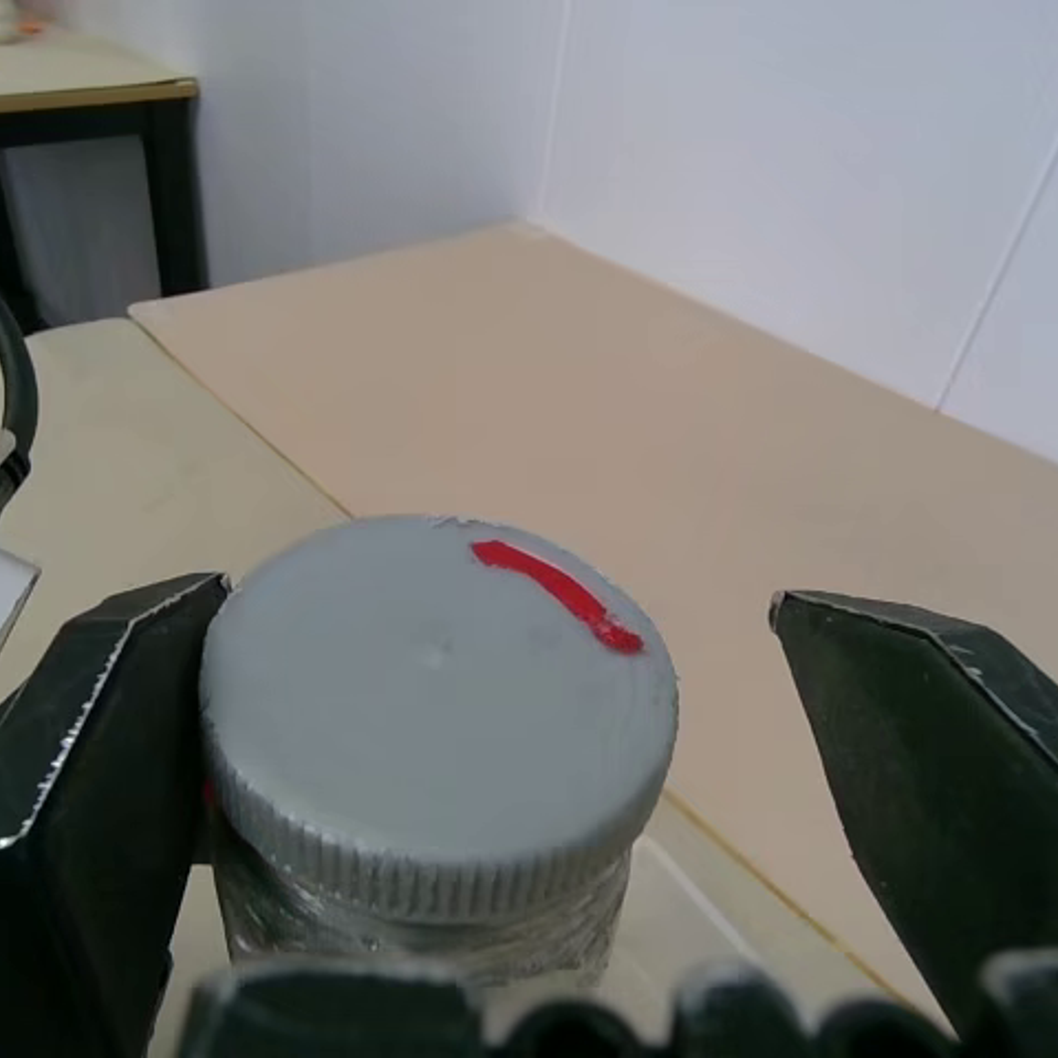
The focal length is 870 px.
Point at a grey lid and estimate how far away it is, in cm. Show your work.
Pixel: (435, 748)
Edge pixels: (203, 719), (675, 719)
Span in the image = 675 − 203 = 472 px
Physical span ≈ 4.2 cm
Depth = focal length × physical span / span in the image = 870 × 4.2 / 472 = 7.7 cm
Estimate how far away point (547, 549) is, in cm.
9.1
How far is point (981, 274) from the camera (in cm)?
55.9
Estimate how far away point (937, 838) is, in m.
0.07
